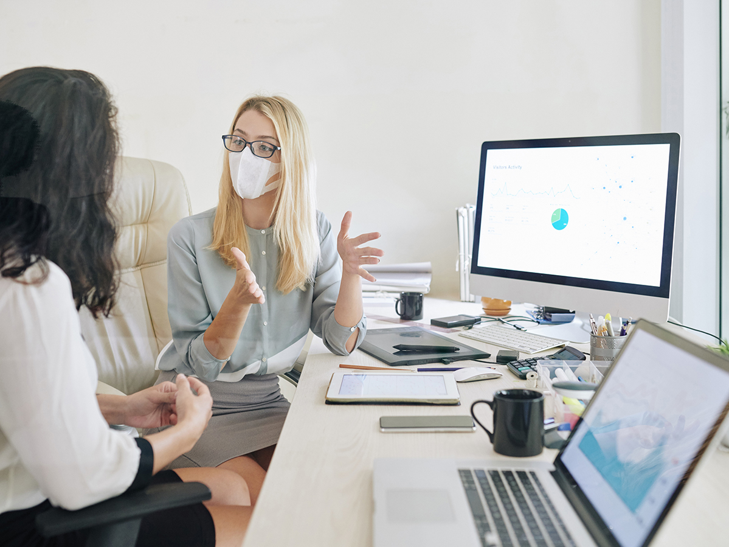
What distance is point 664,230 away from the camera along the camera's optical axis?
44.8 inches

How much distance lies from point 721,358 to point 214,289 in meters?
0.76

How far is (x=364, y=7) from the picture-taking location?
1427 mm

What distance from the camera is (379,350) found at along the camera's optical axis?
1.24 metres

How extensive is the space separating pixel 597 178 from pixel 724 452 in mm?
719

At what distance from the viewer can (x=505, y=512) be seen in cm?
59

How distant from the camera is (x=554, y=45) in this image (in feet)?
5.80

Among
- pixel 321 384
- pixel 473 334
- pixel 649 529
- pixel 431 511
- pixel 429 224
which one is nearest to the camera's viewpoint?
pixel 649 529

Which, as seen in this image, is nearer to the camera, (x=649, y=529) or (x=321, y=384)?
(x=649, y=529)

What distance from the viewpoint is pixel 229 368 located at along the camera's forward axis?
99cm

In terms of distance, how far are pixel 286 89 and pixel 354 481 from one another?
2.83 feet

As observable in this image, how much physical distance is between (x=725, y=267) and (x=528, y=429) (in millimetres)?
1522

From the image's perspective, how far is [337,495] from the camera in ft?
2.10

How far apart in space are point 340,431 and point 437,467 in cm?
18

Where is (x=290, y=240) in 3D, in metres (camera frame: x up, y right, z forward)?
(0.07, -0.15, 1.05)

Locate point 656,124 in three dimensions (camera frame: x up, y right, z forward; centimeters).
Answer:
(52, 103, 185)

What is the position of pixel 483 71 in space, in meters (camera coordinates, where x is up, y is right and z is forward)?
(0.66, 0.39, 1.72)

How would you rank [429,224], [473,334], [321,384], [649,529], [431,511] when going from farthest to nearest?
[429,224], [473,334], [321,384], [431,511], [649,529]

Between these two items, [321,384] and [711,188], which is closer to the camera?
[321,384]

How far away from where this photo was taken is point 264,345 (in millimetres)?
1052

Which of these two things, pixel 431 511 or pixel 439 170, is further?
pixel 439 170

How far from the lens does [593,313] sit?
129 centimetres

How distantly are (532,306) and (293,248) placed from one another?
105 centimetres
